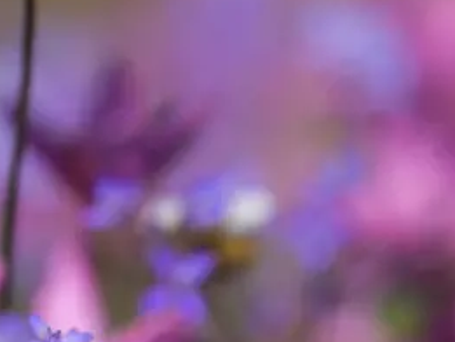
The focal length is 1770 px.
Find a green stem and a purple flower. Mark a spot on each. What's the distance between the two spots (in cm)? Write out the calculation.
Green stem: at (18, 135), depth ≈ 26.3 cm
Purple flower: at (114, 136), depth ≈ 30.0 cm
Difference in the image plane ≈ 1.7 cm
Depth difference = 30.0 − 26.3 = 3.7 cm
Distance = √(difference in the image plane² + depth difference²) = √(1.7² + 3.7²) = 4.1 cm
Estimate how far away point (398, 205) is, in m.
0.356
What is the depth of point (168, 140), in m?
0.294
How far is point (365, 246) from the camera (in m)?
0.350
